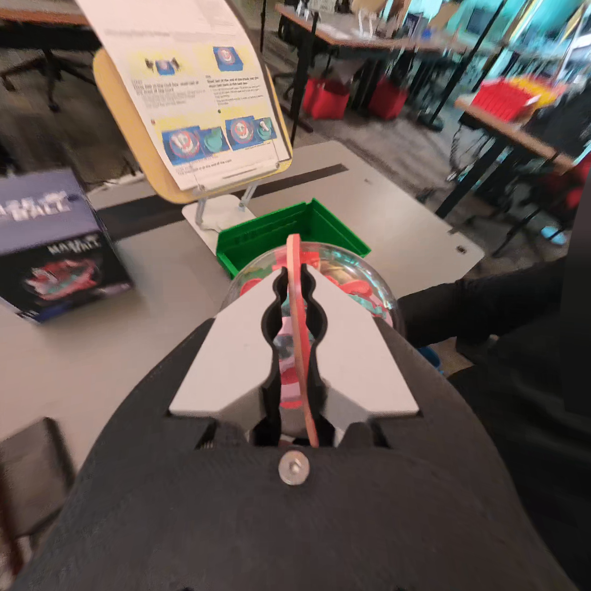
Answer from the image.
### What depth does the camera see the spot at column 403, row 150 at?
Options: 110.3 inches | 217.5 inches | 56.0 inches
110.3 inches

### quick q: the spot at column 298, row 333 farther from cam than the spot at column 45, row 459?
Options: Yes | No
No

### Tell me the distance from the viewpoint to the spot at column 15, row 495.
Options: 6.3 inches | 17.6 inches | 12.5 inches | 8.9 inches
12.5 inches

